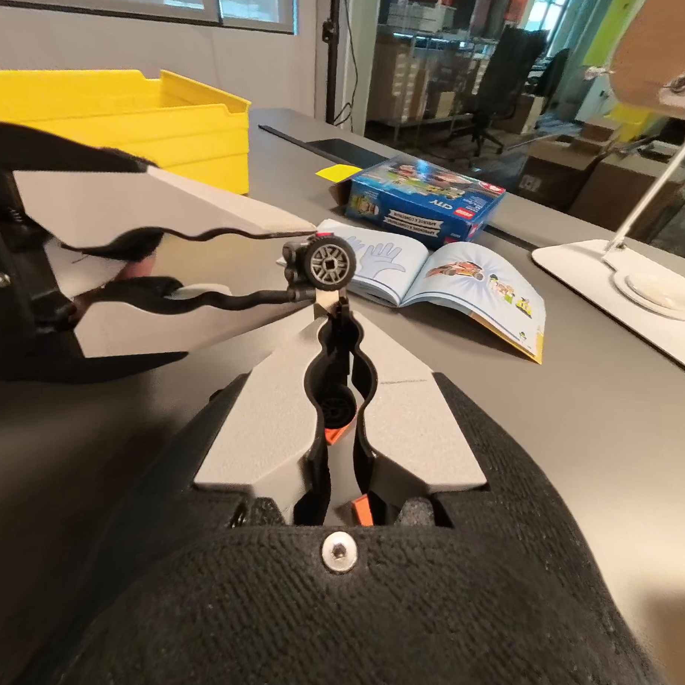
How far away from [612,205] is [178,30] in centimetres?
332.5

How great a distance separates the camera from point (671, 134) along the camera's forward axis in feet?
13.829

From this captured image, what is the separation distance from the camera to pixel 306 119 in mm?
738

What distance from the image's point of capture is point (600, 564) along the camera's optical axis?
15.4 cm

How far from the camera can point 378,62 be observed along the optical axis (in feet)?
10.030

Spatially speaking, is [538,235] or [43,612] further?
[538,235]

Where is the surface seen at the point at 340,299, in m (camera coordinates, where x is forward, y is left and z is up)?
(0.128, 0.001, 0.018)

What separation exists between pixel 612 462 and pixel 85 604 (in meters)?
0.261

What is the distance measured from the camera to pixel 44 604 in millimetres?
125

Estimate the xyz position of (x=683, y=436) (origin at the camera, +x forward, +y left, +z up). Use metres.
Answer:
(0.211, -0.239, -0.066)

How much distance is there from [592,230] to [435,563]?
0.565 meters

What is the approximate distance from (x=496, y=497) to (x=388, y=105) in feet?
13.468

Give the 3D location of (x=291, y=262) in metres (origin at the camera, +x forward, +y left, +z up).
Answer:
(0.119, 0.020, 0.032)

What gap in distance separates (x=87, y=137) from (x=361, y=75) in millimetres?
3689

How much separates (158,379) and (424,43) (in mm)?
4308

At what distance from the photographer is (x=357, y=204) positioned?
381 mm

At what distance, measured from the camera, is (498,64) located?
277.7 centimetres

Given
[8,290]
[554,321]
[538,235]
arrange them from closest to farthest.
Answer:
1. [8,290]
2. [554,321]
3. [538,235]

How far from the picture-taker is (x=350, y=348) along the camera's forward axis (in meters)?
0.128

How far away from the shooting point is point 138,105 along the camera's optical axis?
42.8cm

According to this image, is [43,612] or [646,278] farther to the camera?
[646,278]

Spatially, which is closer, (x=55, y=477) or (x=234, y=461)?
(x=234, y=461)

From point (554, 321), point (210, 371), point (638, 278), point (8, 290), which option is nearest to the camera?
point (8, 290)
